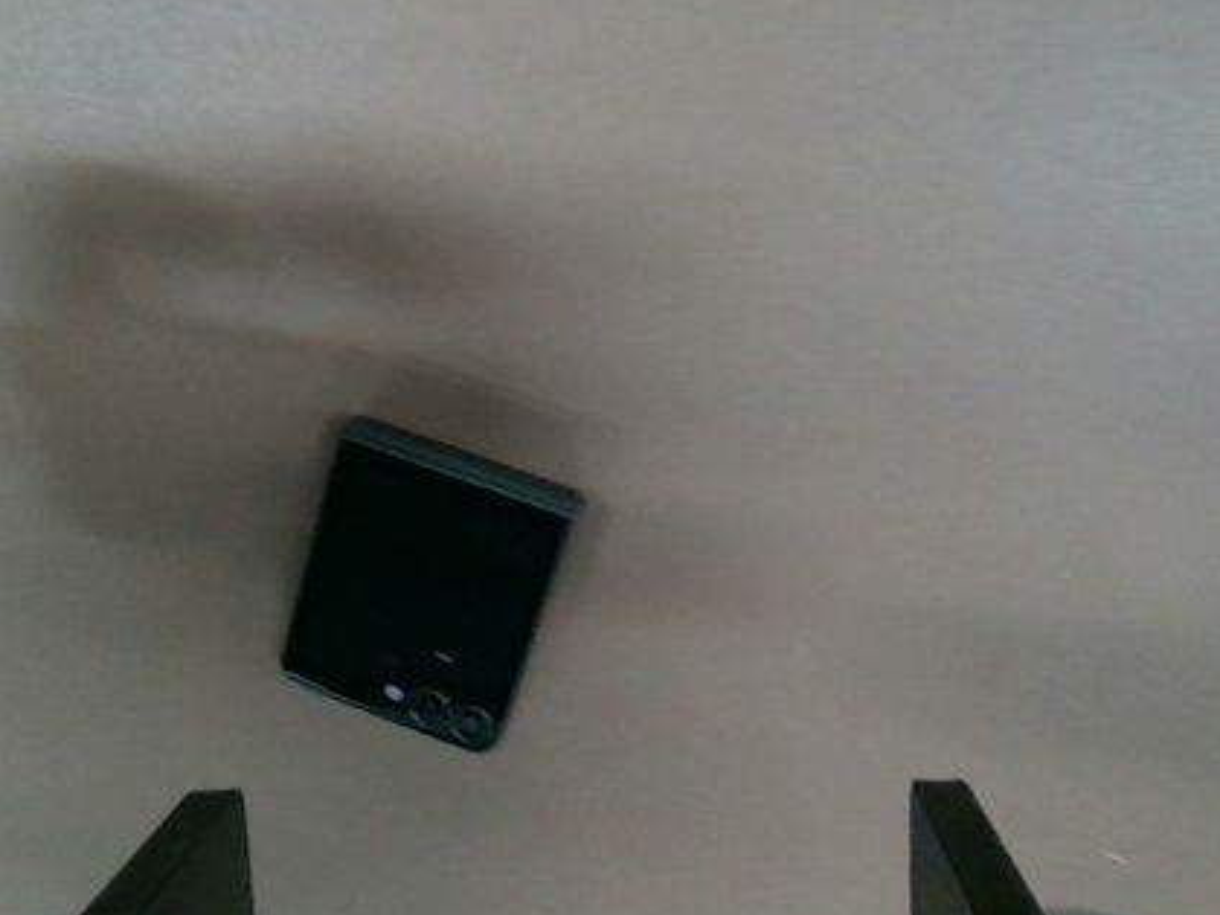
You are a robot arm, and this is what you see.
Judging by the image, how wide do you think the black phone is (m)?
around 0.068 m

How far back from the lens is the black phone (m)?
around 0.318 m

